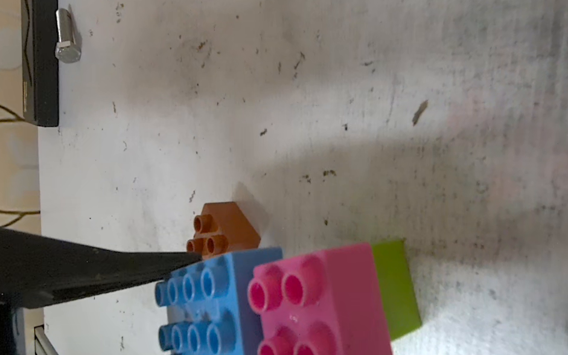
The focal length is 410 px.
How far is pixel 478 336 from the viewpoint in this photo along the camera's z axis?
0.410 feet

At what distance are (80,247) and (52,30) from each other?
0.43 m

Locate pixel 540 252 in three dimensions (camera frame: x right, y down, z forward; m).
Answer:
(0.074, 0.020, 0.112)

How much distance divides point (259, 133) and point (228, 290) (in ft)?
0.28

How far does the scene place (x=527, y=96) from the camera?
11.5cm

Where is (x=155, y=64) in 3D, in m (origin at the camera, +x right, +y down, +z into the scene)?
(-0.090, -0.074, 0.296)

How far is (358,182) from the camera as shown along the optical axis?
161mm

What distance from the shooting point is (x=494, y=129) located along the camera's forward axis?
12.2cm

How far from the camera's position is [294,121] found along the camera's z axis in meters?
0.19

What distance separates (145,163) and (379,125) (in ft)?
0.70

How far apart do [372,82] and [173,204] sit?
172 millimetres

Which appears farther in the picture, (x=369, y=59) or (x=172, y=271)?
(x=172, y=271)

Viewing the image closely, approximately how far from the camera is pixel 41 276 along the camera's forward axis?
16.5cm

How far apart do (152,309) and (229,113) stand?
0.549 ft

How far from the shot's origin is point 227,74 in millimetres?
229

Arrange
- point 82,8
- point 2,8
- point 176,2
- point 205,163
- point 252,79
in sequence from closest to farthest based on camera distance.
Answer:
point 252,79 → point 205,163 → point 176,2 → point 82,8 → point 2,8

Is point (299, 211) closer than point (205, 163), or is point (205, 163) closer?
point (299, 211)

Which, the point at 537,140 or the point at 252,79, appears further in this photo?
the point at 252,79

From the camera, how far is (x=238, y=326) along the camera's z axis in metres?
0.14

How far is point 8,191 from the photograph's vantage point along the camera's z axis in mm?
665

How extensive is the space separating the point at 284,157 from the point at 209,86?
0.08m

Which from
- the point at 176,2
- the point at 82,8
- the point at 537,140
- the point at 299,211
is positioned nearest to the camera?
the point at 537,140

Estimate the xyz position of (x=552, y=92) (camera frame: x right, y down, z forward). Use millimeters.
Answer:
(75, -22, 110)
